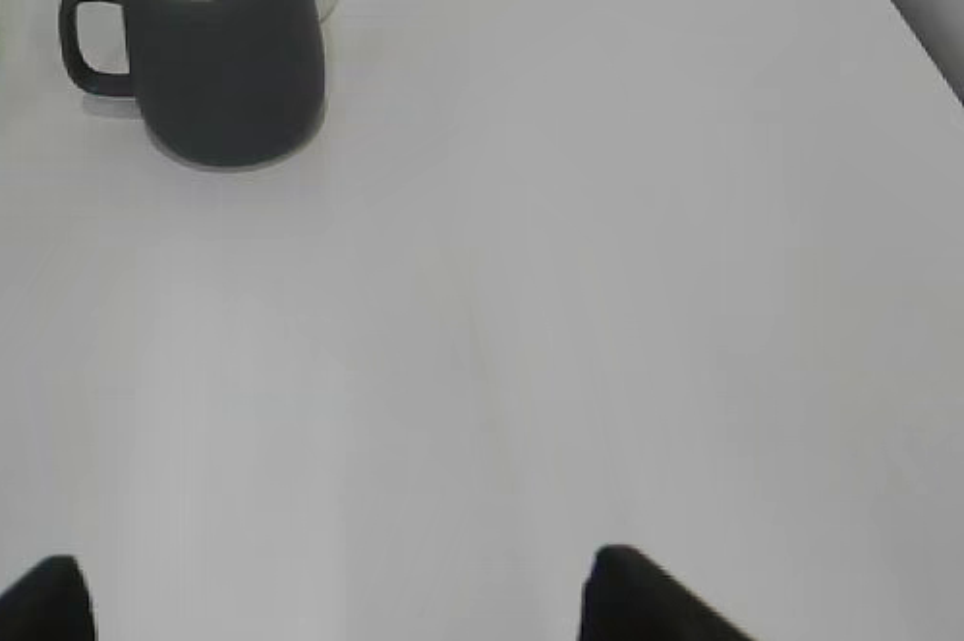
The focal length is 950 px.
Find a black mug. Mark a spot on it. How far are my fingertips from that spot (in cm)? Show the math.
Where the fingertips would meet: at (341, 627), depth ~ 12.1 cm
Black mug: at (223, 82), depth ~ 40.1 cm
Ahead = object depth - fingertip depth = 40.1 - 12.1 = 28.0 cm
Right of the fingertips ~ -5.2 cm
Down from the fingertips ~ -17.2 cm
Straight-line distance = sqrt(ahead**2 + right**2 + down**2) = sqrt(28.0**2 + (-5.2)**2 + (-17.2)**2) = 33.3 cm
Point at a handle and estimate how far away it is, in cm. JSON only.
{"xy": [107, 85], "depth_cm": 43.2}
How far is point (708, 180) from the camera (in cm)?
41.0
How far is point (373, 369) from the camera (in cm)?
35.5
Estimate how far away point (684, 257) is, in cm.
38.3
